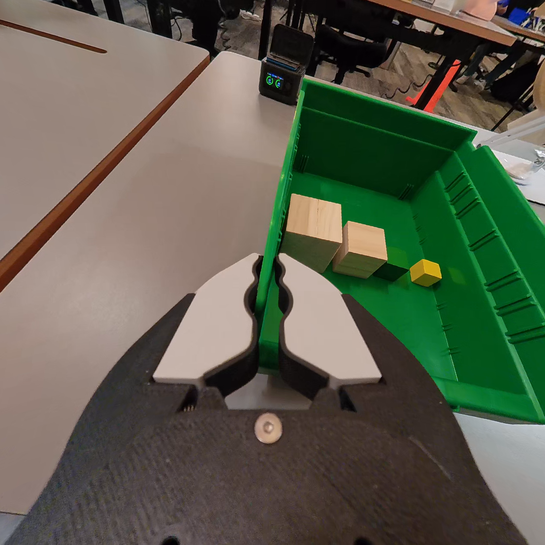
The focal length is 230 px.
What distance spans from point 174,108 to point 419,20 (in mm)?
1860

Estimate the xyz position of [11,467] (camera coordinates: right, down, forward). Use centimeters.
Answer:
(-14.9, 11.1, 13.0)

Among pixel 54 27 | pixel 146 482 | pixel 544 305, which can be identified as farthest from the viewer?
pixel 54 27

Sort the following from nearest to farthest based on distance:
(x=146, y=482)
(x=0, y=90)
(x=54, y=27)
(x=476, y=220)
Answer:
(x=146, y=482) < (x=476, y=220) < (x=0, y=90) < (x=54, y=27)

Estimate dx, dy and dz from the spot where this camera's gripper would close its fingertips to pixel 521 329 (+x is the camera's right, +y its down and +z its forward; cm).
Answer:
(19.1, 5.3, 3.1)

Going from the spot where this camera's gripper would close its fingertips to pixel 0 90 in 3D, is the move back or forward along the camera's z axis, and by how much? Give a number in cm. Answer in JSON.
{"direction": "forward", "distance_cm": 16.6}

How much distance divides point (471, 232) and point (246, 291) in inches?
10.21

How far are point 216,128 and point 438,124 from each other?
0.980ft

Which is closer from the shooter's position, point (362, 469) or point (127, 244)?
point (362, 469)

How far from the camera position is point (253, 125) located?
38.0cm

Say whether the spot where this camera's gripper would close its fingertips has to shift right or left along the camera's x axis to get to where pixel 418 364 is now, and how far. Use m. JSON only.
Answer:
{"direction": "right", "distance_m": 0.043}

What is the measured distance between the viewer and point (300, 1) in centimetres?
132.8

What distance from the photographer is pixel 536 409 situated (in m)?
0.152

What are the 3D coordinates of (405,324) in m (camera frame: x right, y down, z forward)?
(0.133, 0.051, 0.228)

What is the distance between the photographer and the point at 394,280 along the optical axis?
0.816ft

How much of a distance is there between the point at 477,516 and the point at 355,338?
0.042 meters

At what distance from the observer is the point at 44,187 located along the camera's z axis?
23.9 cm

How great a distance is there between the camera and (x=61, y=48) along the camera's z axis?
40.4cm

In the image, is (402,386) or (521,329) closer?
(402,386)

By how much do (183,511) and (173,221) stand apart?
0.243 metres

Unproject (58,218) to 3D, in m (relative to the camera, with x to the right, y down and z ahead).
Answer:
(-0.211, -0.053, 0.226)

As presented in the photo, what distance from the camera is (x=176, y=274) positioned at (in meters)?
0.212

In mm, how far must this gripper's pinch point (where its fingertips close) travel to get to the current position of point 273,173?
219

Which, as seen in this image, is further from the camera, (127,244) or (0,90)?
(0,90)

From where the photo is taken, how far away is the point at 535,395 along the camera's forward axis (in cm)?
15.8

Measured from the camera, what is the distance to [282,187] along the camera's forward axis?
0.499 ft

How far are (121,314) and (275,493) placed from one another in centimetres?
18.9
